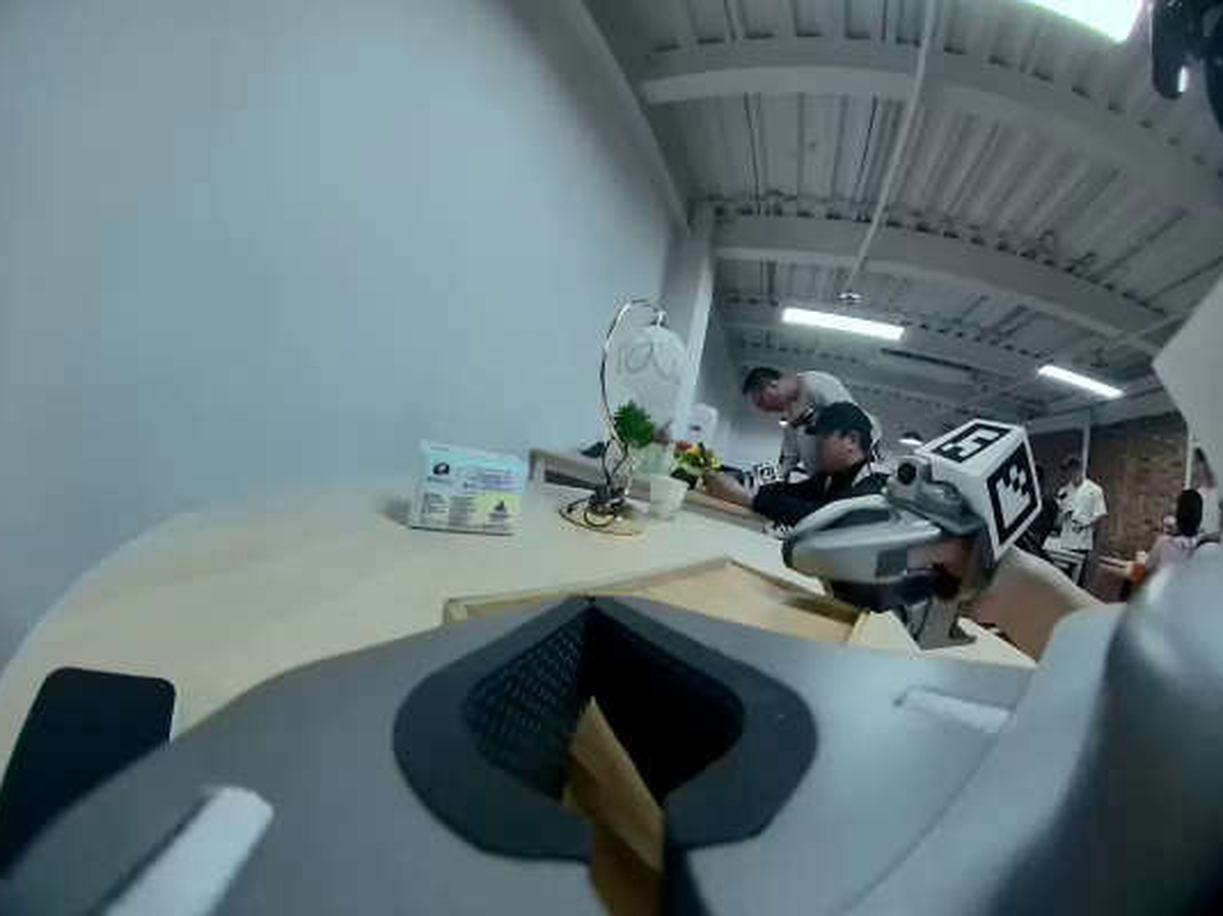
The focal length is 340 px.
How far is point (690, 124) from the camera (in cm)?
214.0
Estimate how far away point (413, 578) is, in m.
0.269
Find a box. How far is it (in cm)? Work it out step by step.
Position in the image: (468, 491)
Opposite edges: (417, 483), (521, 501)
Size in the image = √((521 - 417)² + (501 - 483)²) = 106 px
True size ≈ 12.4 cm
Distance = focal length · true size / size in the image = 340 · 12.4 / 106 = 39.8 cm
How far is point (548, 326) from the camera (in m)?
1.422
